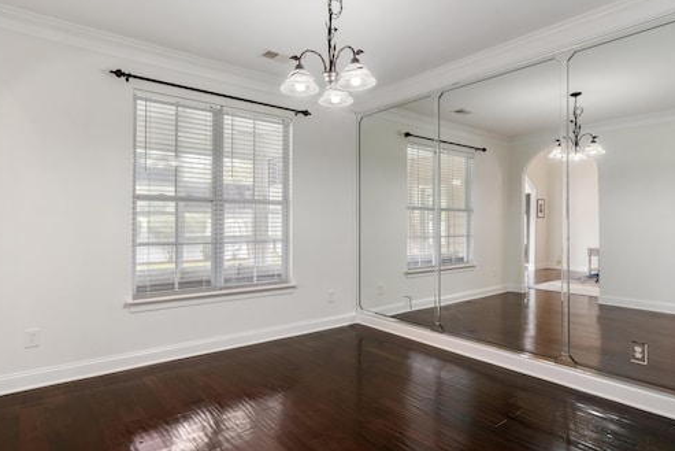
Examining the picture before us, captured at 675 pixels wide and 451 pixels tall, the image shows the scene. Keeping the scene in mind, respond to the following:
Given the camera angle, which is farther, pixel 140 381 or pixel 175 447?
pixel 140 381

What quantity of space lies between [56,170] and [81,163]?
180 millimetres

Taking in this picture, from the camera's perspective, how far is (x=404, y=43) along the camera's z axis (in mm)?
3437

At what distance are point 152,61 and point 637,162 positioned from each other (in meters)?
4.07

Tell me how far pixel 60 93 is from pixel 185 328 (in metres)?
2.26

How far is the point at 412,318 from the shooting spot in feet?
15.0

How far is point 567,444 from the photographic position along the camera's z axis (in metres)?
2.30

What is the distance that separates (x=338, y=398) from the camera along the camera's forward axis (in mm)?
2906

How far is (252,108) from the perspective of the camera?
13.6 ft

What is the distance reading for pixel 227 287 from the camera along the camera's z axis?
4.02 metres

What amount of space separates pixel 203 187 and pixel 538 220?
10.4 ft

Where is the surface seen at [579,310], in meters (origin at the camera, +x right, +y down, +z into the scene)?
(1.94, 0.68, 3.22)

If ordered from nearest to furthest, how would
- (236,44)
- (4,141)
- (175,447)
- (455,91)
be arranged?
(175,447)
(4,141)
(236,44)
(455,91)

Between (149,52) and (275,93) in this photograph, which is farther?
(275,93)

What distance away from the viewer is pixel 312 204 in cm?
463

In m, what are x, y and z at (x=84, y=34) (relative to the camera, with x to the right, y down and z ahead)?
(-2.08, -1.56, 3.19)

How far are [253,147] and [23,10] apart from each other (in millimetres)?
2092

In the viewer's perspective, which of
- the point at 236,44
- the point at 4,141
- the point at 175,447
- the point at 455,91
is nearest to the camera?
the point at 175,447

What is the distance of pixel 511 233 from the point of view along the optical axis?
3.93m

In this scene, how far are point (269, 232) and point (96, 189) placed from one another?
1.68m

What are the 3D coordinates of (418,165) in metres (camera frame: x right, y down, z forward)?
(0.93, -0.70, 4.61)

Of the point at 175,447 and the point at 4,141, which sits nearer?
the point at 175,447

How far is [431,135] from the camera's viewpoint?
4.44 meters
